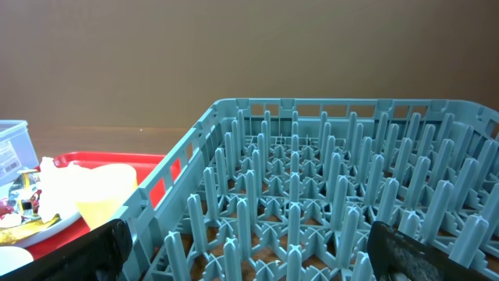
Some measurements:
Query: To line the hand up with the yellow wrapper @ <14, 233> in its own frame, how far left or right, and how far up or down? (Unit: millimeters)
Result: 284mm to the left, 160mm down
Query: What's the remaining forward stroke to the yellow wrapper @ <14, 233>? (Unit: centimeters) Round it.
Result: roughly 16cm
